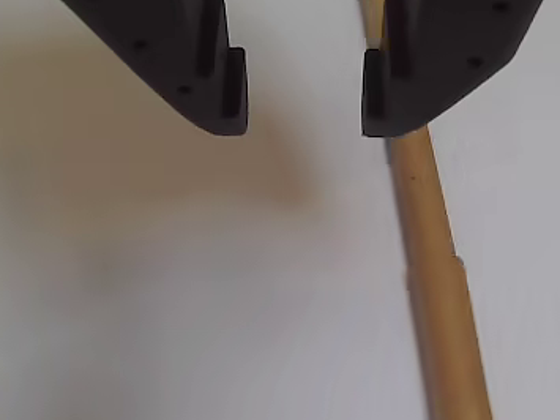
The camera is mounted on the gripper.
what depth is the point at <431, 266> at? Approx. 13.6 centimeters.
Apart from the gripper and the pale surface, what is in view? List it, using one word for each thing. Stick
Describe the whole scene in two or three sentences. Two dark gripper fingers reach in from the top of the view, held apart over a plain pale surface. A long, thin, tan-brown strip or stick runs from the top down to the lower right, passing behind the right finger. A soft, yellowish-brown shadow or tint covers part of the surface on the left.
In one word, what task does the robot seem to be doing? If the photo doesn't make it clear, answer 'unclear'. Unclear
